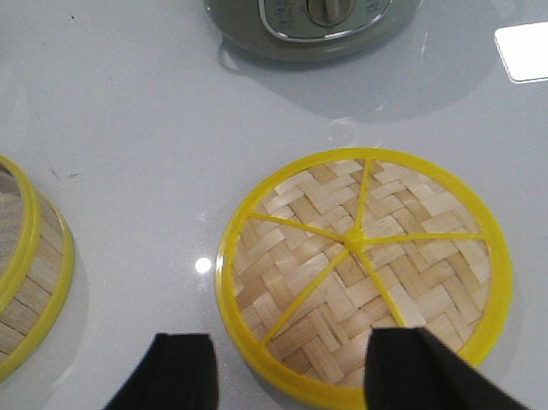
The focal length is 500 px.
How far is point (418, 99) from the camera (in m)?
0.489
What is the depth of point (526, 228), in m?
0.400
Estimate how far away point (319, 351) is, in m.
0.344
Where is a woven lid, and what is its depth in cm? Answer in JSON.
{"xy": [364, 275], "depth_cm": 35.7}
